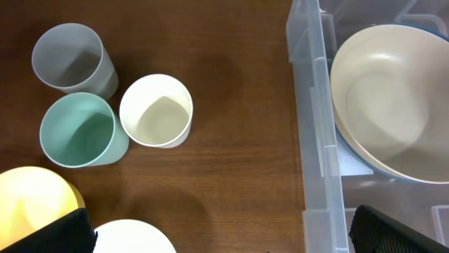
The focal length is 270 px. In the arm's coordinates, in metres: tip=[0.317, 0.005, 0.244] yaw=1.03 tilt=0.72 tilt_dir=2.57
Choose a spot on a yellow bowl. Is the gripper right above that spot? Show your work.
Yellow bowl: pixel (27, 197)
Where the gripper would land: (219, 205)
Gap right in the picture ≈ -0.235 m
Gap up in the picture ≈ 0.007 m
Picture right, in the arm's axes = (cos(yaw), sin(yaw)) = (cos(1.03), sin(1.03)) = (0.515, 0.857)
Picture up, in the arm's axes = (-sin(yaw), cos(yaw)) = (-0.857, 0.515)
Move = gap right × picture right + gap up × picture up = -0.235 × (0.515, 0.857) + 0.007 × (-0.857, 0.515) = (-0.127, -0.198) m
Goal = tip + move = (0.317, 0.005) + (-0.127, -0.198) = (0.190, -0.193) m
Distance to move = √((-0.127)² + (-0.198)²) = 0.235 m
Lined up (within 0.02 m)? 0.235 ≥ 0.02, so no
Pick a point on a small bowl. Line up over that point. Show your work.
Small bowl: pixel (411, 88)
Where the gripper would land: (219, 205)
Gap right in the picture ≈ 0.254 m
Gap up in the picture ≈ 0.152 m
Picture right, in the arm's axes = (cos(yaw), sin(yaw)) = (cos(1.03), sin(1.03)) = (0.515, 0.857)
Picture up, in the arm's axes = (-sin(yaw), cos(yaw)) = (-0.857, 0.515)
Move = gap right × picture right + gap up × picture up = 0.254 × (0.515, 0.857) + 0.152 × (-0.857, 0.515) = (0.001, 0.296) m
Goal = tip + move = (0.317, 0.005) + (0.001, 0.296) = (0.318, 0.301) m
Distance to move = √(0.001² + 0.296²) = 0.296 m
Lined up to begin with (within 0.02 m)? 0.296 ≥ 0.02, so no
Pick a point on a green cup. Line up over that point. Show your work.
Green cup: pixel (83, 136)
Where the gripper would land: (219, 205)
Gap right in the picture ≈ -0.173 m
Gap up in the picture ≈ 0.082 m
Picture right, in the arm's axes = (cos(yaw), sin(yaw)) = (cos(1.03), sin(1.03)) = (0.515, 0.857)
Picture up, in the arm's axes = (-sin(yaw), cos(yaw)) = (-0.857, 0.515)
Move = gap right × picture right + gap up × picture up = -0.173 × (0.515, 0.857) + 0.082 × (-0.857, 0.515) = (-0.159, -0.106) m
Goal = tip + move = (0.317, 0.005) + (-0.159, -0.106) = (0.158, -0.101) m
Distance to move = √((-0.159)² + (-0.106)²) = 0.191 m
Lined up to begin with (within 0.02 m)? 0.191 ≥ 0.02, so no
